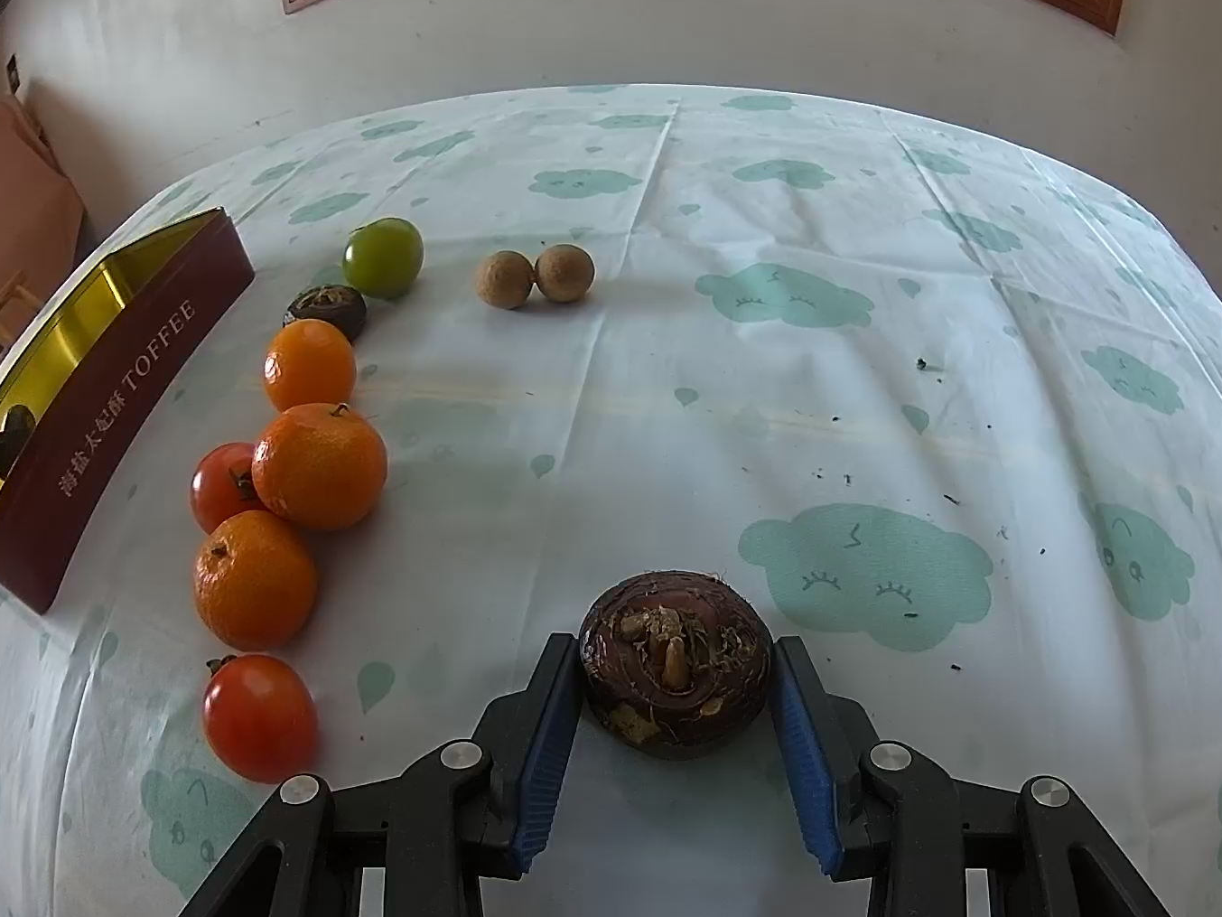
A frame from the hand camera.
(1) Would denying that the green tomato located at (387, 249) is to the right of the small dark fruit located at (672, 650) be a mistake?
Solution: No.
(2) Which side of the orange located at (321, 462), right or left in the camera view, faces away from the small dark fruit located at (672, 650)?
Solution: Left.
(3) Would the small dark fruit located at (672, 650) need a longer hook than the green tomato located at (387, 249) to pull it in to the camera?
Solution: No.
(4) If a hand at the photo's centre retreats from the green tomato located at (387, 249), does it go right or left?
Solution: Right.
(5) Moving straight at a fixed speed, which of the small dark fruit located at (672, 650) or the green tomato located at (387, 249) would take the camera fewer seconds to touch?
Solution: The small dark fruit.
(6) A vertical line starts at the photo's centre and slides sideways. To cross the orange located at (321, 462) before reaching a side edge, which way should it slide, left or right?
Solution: Left.
